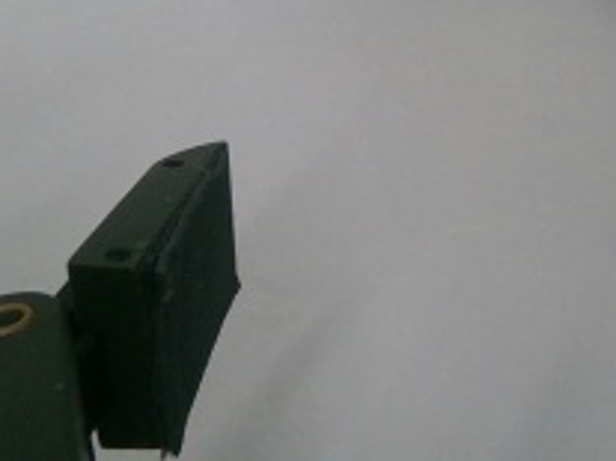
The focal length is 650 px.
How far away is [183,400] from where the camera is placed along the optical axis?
0.085m

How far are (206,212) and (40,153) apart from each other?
10.9 centimetres

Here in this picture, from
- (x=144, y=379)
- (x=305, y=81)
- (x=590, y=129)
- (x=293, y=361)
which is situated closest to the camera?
(x=144, y=379)

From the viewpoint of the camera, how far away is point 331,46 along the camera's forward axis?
231mm

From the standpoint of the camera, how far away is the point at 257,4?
9.18 inches

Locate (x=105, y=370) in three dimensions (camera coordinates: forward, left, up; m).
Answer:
(0.077, 0.023, -0.016)

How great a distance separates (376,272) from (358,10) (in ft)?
0.369

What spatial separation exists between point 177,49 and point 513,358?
0.143 metres

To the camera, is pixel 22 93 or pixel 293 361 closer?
pixel 293 361

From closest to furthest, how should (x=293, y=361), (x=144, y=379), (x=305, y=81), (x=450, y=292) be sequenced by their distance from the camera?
(x=144, y=379) → (x=293, y=361) → (x=450, y=292) → (x=305, y=81)

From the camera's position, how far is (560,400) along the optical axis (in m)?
0.181

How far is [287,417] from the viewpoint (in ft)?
0.530

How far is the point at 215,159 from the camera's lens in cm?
10.1

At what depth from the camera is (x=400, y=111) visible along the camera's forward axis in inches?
8.78

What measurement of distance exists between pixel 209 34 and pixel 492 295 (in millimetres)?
127

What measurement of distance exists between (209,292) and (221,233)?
0.42 inches

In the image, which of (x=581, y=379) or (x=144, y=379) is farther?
(x=581, y=379)

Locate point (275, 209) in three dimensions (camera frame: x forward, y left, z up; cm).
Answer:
(19.0, 0.9, 0.6)

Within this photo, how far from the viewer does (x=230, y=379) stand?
16.3 cm

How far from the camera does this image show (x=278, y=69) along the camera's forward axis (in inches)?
8.62

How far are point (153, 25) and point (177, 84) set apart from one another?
27mm

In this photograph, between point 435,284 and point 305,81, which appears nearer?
point 435,284

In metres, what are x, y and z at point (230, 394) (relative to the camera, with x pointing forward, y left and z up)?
(0.162, 0.018, -0.039)
